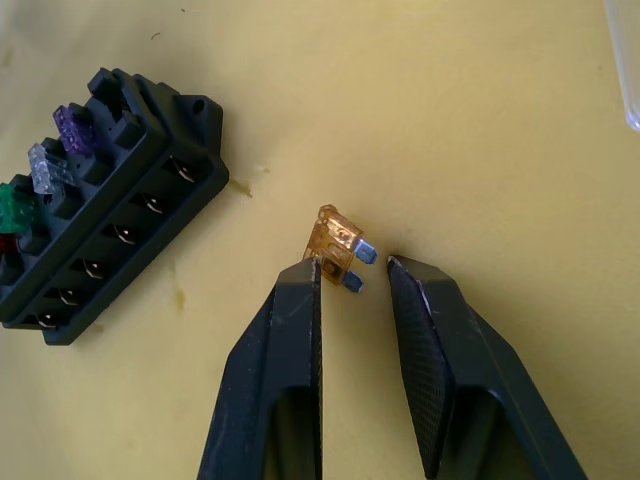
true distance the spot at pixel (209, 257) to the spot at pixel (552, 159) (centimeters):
9.8
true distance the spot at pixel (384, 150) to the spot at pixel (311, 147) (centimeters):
2.3
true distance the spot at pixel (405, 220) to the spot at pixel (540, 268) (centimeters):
3.1
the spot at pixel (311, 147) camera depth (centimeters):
11.4
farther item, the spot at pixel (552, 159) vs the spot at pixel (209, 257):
spot at pixel (209, 257)
